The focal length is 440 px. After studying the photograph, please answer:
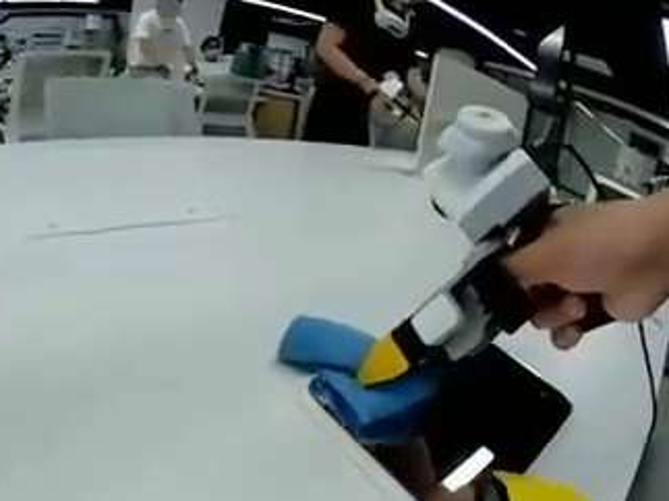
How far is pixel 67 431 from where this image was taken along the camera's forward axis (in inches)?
8.60

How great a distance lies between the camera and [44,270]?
0.386 m

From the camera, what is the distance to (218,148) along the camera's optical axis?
3.516 feet

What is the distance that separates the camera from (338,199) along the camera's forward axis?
2.805 feet

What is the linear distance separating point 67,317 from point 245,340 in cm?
16.0

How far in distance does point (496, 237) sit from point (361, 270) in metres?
0.315

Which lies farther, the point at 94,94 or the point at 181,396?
the point at 94,94

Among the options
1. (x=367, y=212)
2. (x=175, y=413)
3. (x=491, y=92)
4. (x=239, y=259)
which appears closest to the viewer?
(x=175, y=413)

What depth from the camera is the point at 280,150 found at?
3.888ft

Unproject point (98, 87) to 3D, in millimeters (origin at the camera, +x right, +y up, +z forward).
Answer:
(-590, 453, 983)

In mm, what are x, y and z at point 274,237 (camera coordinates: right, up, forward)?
(-83, 19, 607)

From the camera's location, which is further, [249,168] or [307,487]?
[249,168]

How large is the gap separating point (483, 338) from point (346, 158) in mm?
1060

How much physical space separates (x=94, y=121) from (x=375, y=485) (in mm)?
1101

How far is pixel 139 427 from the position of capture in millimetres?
243

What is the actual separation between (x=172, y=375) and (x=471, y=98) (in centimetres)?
132.0

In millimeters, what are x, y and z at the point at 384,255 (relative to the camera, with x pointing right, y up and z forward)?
(72, -6, 634)

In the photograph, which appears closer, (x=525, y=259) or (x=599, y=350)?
(x=525, y=259)

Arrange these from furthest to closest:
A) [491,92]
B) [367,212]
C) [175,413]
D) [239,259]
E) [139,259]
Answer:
[491,92]
[367,212]
[239,259]
[139,259]
[175,413]

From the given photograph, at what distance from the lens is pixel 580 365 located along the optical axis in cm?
47.4

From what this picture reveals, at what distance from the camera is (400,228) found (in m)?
0.777

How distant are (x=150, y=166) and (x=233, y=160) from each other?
0.220 meters

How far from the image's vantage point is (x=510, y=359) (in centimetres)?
43.0
